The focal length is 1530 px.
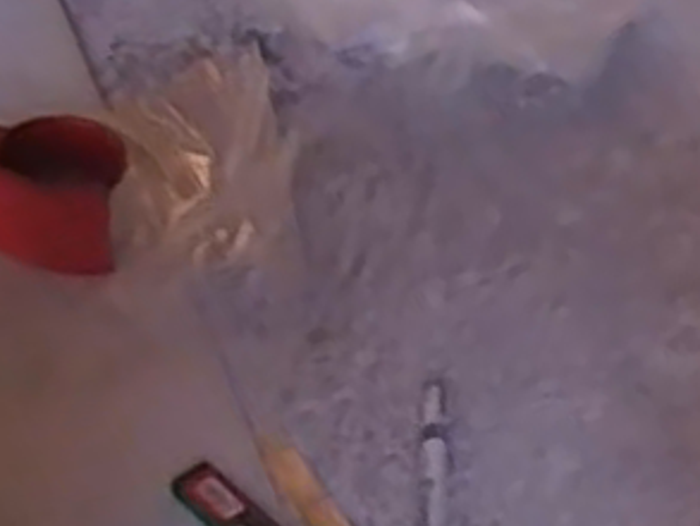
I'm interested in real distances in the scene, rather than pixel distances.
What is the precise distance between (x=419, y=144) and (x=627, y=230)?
15.0cm

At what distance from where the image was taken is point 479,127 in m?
1.040

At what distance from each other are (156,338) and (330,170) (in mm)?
189

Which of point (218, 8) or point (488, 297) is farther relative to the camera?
point (218, 8)

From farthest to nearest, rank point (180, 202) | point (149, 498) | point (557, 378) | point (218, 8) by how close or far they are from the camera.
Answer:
point (218, 8) > point (180, 202) > point (557, 378) > point (149, 498)

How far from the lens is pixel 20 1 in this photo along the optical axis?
4.096ft

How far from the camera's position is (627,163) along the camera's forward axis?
1050mm

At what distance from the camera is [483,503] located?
820 mm

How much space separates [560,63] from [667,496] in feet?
1.350

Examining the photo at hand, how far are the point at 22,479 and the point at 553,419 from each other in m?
0.290

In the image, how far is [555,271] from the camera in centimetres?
96.9

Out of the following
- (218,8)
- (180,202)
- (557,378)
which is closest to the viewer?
(557,378)

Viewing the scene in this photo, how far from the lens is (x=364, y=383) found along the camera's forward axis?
89.4 cm

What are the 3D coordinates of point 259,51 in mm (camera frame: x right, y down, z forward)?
(-66, -155, 1135)

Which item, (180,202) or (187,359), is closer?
(187,359)

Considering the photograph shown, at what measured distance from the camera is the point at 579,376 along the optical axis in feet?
2.916

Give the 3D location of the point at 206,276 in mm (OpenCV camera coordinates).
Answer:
(-88, 8, 955)

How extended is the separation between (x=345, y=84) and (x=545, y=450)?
392 millimetres

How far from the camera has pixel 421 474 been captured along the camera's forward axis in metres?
0.827

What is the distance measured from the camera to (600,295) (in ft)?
3.118

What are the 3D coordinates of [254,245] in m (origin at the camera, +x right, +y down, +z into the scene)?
(-0.059, -0.011, 0.960)

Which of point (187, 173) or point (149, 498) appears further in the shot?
point (187, 173)

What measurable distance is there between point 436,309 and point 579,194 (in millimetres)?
144
